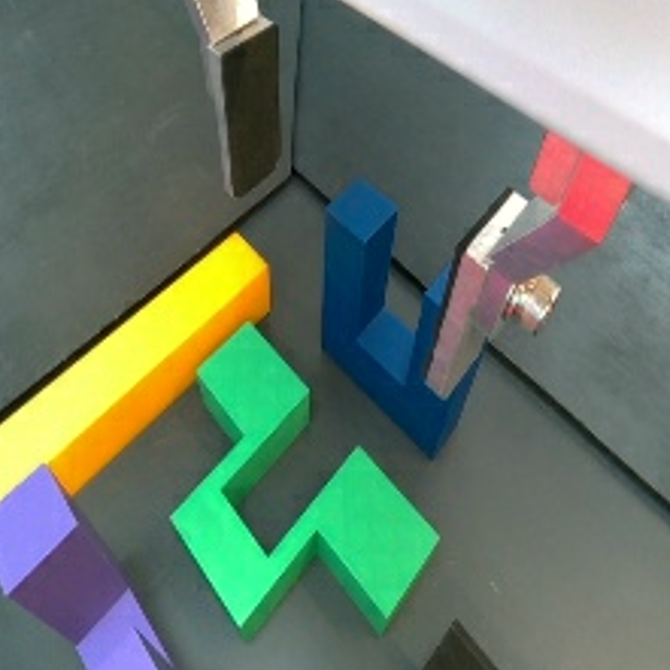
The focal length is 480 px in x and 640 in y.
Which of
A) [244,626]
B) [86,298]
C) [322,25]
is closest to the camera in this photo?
[244,626]

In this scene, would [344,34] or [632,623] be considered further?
[344,34]

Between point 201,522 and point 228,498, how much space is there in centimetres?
2.5

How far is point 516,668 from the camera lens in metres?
0.26

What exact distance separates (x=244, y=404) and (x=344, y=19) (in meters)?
0.25

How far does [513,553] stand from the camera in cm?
28.5

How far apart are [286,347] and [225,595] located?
0.483ft

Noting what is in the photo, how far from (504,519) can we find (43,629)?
0.27m

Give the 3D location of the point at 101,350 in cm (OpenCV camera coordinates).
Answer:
(-15.0, 0.7, 29.6)

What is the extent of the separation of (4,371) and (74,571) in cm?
16.9

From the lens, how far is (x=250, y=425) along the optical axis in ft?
0.93

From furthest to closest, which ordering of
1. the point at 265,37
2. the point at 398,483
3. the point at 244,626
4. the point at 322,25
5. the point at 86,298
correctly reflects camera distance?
1. the point at 322,25
2. the point at 86,298
3. the point at 398,483
4. the point at 244,626
5. the point at 265,37

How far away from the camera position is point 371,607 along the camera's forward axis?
248mm

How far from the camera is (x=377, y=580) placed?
245mm

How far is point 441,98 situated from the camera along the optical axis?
340 mm

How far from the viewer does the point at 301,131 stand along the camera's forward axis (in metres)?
0.43

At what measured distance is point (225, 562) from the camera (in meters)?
0.24

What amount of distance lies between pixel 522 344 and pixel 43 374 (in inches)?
13.21

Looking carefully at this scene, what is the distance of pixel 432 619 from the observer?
0.27 meters

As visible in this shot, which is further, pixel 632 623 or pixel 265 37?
pixel 632 623

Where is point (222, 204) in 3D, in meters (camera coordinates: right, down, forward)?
(-0.094, -0.081, 0.393)

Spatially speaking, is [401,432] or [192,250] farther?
[192,250]

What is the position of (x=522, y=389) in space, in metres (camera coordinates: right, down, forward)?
(0.132, 0.029, 0.340)
